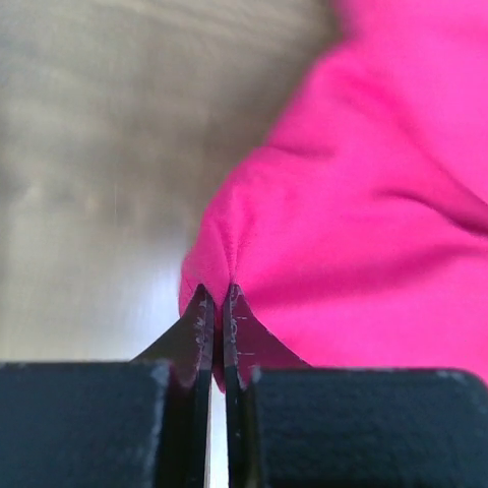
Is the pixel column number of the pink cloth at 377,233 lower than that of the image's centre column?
no
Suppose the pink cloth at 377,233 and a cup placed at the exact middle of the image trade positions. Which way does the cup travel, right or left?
right
